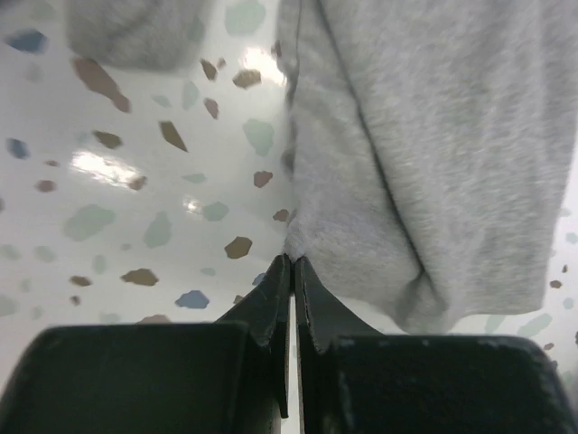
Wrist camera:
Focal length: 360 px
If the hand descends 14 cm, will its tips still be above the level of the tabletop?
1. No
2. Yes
1.
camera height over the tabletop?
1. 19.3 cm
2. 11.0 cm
1.
